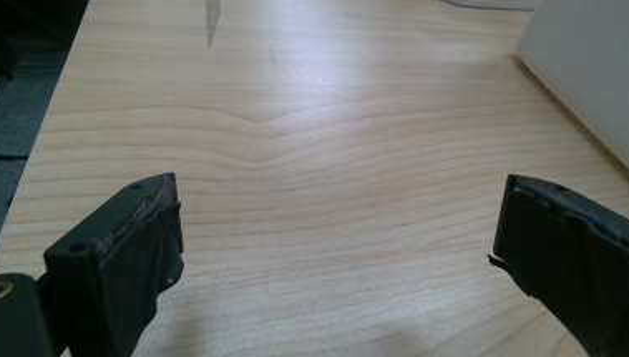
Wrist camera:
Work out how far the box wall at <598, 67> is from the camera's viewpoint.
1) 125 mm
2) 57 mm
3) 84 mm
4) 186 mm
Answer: 4
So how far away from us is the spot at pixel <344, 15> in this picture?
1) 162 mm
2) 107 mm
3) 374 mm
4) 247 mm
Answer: 4
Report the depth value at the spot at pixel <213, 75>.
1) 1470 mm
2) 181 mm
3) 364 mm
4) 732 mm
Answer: 2
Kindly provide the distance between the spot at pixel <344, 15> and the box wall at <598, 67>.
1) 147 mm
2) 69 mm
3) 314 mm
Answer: 1
